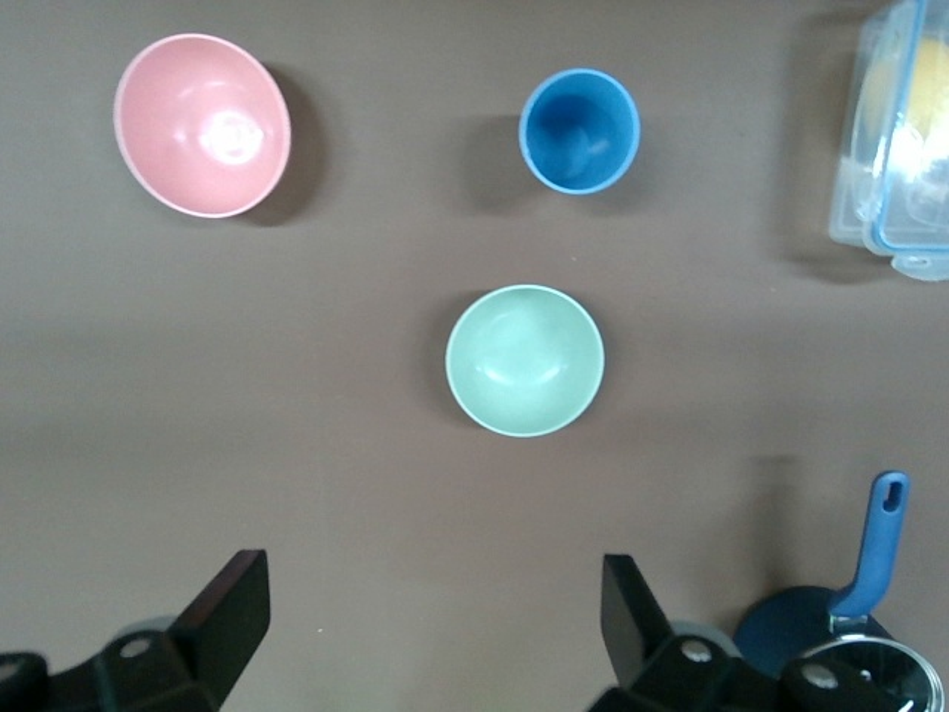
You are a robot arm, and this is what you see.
**If the jaws kept going straight ahead, would they pass within 30 mm of the green bowl at column 525, row 347? Answer yes or no.**
no

**Should you shift left or right to be lined up with the blue bowl at column 579, row 117?**
With the gripper as reference, the blue bowl at column 579, row 117 sits to the right.

**Compute the distance along the gripper's forward axis from the finger tips to the green bowl at column 525, row 347. Measure in millimetres.**
Along the gripper's pointing direction, the green bowl at column 525, row 347 lies ahead of the fingertips by 381 mm.

**Give the vertical distance between the gripper's pointing direction and the blue bowl at column 579, row 117 in the hand-mounted camera view. Measure in millimetres.**
In the gripper frame, the vertical correction needed to align with the blue bowl at column 579, row 117 is 220 mm up.

